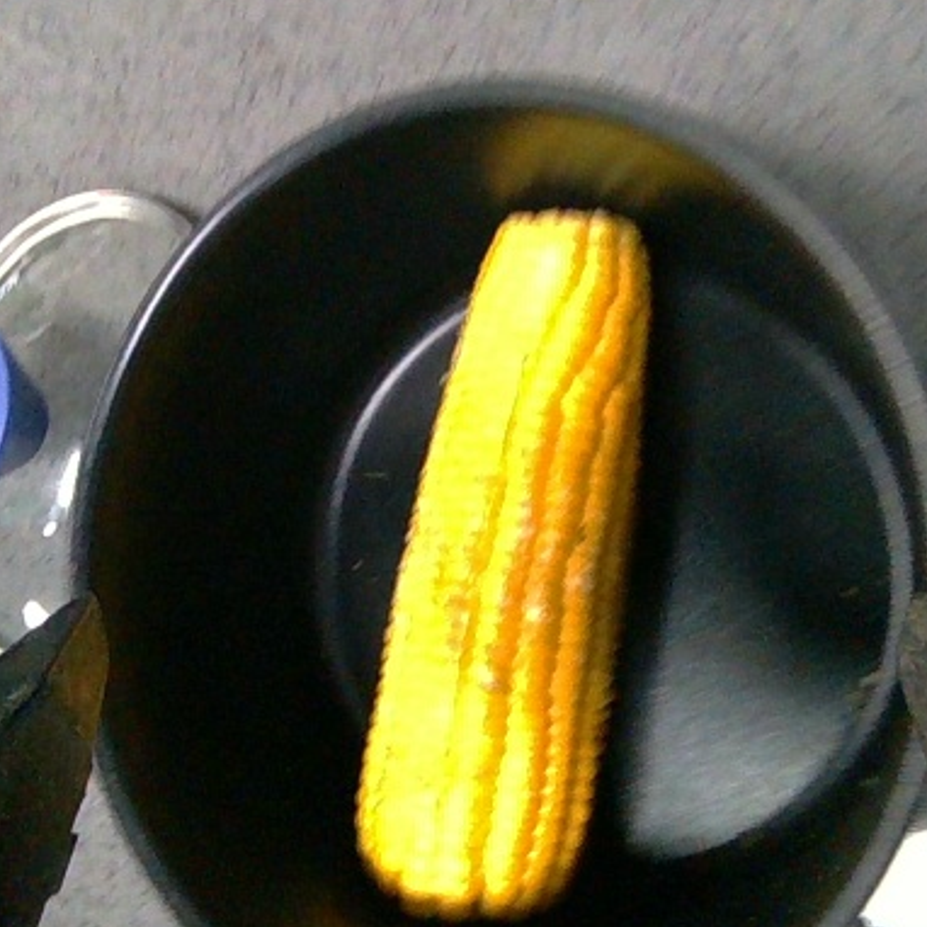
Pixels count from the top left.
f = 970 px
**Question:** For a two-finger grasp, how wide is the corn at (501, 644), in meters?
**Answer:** about 0.048m

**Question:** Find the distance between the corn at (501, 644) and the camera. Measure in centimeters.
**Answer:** about 19.9cm

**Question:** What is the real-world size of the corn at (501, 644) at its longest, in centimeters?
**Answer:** about 14.9cm

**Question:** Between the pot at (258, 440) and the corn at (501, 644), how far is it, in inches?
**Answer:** about 3.2in

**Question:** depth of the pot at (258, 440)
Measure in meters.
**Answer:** about 0.240m

